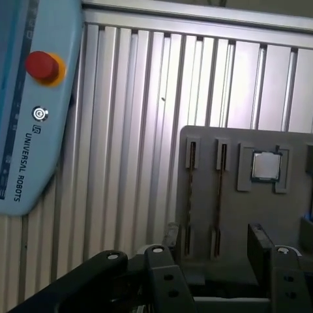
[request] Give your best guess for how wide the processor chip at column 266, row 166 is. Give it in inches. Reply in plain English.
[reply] 1.3 in or so.
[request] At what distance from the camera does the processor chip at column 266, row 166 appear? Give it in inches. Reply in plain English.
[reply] It's about 12.2 in away.
